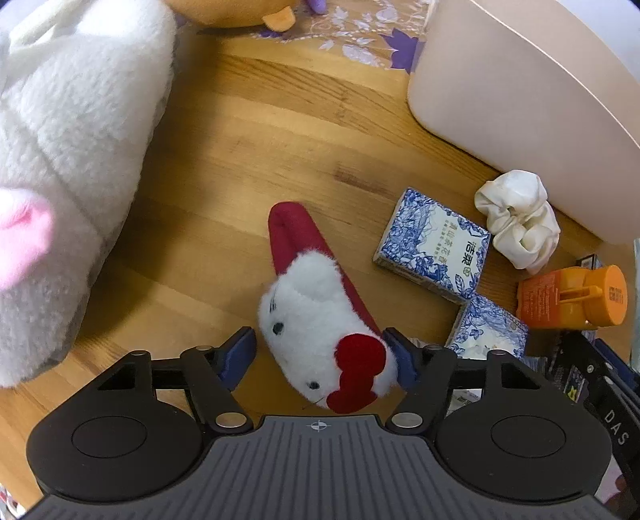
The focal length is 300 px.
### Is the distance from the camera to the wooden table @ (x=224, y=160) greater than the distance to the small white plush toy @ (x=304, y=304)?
yes

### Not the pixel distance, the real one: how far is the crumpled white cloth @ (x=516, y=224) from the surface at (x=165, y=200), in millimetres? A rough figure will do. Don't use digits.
two hundred seven millimetres

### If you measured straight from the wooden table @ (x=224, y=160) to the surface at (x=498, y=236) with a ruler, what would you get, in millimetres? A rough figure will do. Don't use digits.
one hundred seventy millimetres

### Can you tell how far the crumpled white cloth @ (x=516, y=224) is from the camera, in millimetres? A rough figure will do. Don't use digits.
one hundred forty-four millimetres

